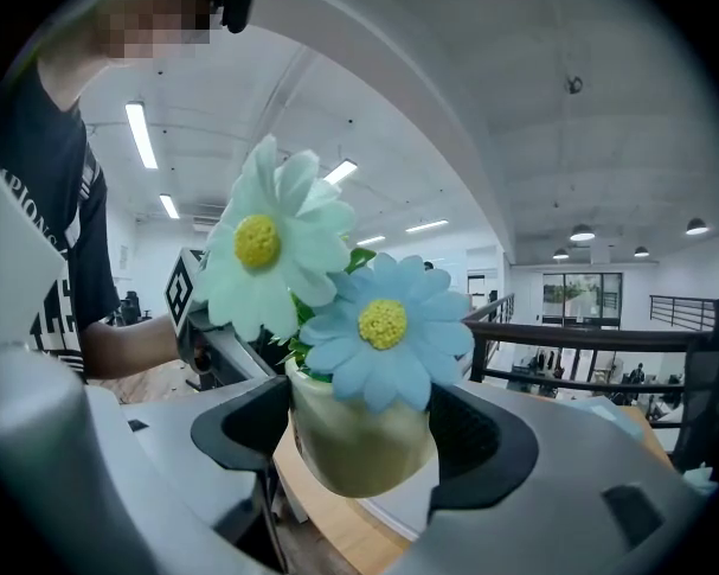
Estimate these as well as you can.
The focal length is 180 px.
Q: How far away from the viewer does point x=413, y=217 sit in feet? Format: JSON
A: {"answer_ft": 19.1}
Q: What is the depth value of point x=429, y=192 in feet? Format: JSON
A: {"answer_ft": 14.0}
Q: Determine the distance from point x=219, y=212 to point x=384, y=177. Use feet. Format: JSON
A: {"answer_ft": 14.3}
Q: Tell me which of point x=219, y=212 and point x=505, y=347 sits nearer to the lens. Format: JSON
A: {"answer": "point x=505, y=347"}
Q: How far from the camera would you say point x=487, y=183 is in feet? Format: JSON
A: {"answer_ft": 4.5}
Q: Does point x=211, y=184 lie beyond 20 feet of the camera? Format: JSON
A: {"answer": false}
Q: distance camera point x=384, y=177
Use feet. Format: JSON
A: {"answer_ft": 12.3}
